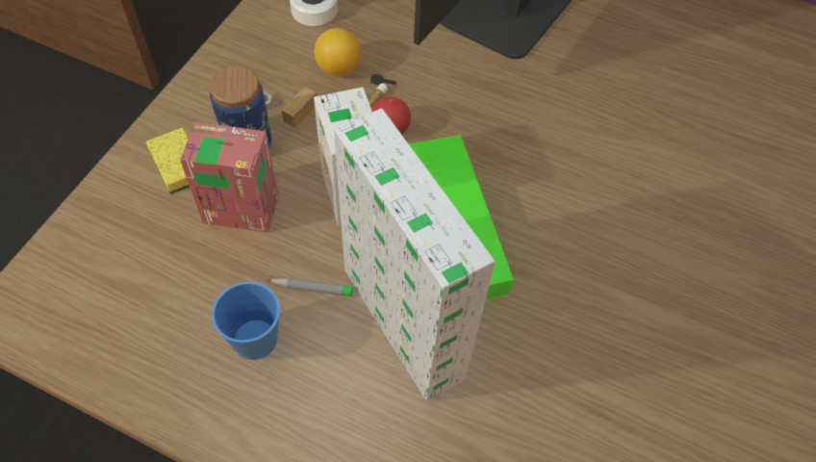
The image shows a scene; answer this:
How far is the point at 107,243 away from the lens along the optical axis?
1.06m

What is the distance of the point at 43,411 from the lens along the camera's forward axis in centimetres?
179.7

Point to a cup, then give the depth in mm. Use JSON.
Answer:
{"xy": [247, 319], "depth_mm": 991}

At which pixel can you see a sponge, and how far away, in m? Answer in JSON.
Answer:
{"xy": [169, 157], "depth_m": 1.106}

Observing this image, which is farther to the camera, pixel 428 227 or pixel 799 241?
pixel 799 241

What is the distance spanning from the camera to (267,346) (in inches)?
37.35

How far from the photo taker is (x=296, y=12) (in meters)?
1.28

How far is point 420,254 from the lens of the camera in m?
0.71

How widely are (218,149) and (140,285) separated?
219mm

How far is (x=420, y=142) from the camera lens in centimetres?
111.5

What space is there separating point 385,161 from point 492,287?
30.2 cm

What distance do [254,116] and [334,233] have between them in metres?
0.20

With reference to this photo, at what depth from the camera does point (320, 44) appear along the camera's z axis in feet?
3.88

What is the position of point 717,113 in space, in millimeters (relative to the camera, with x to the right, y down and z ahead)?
(490, -187, 1216)

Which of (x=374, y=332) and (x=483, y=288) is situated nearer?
(x=483, y=288)

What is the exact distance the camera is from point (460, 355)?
2.882 ft

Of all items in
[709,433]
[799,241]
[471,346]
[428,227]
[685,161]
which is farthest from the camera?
[685,161]

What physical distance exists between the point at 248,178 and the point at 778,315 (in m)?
0.72

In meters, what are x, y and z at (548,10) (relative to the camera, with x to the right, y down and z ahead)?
(0.240, -0.378, 1.316)
